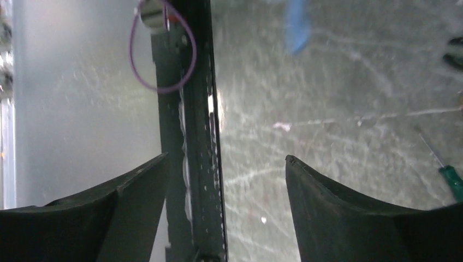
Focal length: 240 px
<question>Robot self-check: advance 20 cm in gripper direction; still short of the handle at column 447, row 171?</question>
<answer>no</answer>
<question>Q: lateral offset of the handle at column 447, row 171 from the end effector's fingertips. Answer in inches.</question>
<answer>Roughly 14 in to the right.</answer>
